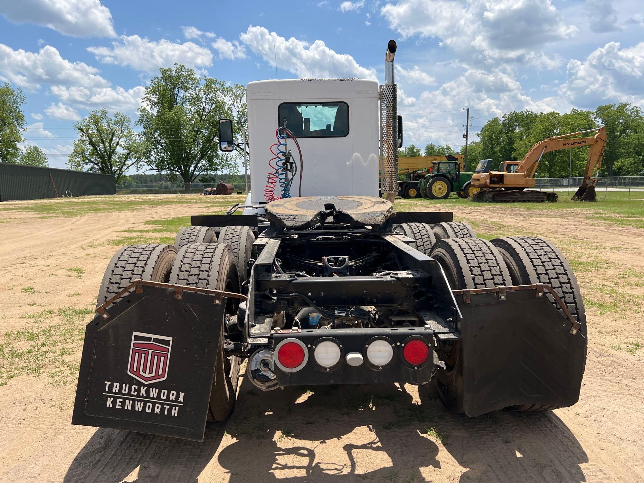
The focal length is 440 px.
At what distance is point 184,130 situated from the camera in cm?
6253

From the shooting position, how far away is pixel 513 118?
2938 inches

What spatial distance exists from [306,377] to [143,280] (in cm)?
124

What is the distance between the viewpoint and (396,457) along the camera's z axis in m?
2.75

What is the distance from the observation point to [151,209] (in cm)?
2775

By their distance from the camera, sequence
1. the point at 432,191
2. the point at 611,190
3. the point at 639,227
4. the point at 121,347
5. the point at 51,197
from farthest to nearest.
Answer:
1. the point at 51,197
2. the point at 611,190
3. the point at 432,191
4. the point at 639,227
5. the point at 121,347

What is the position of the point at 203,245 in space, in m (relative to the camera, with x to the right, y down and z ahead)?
(-0.92, 0.03, 3.42)

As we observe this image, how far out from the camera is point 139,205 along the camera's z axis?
32219 millimetres

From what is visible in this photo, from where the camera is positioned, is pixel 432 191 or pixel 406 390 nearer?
pixel 406 390

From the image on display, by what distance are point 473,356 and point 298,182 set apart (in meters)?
3.79

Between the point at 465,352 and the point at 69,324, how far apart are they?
4884 millimetres

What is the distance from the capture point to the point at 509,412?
3.24 meters

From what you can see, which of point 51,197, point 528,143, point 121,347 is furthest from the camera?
point 528,143

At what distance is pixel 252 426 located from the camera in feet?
10.3

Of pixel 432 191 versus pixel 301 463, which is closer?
pixel 301 463

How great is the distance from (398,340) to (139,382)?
4.92ft

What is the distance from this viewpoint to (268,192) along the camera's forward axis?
19.4 feet

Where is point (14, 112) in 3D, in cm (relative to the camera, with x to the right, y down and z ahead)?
(-4316, -1803, 6144)

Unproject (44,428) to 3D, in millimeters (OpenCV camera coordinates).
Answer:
(-2014, 1353, 3180)

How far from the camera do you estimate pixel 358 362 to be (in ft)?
7.98

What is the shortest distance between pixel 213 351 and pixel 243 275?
6.30ft

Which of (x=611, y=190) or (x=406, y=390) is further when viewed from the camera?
(x=611, y=190)

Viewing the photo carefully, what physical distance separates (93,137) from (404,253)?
71.3m
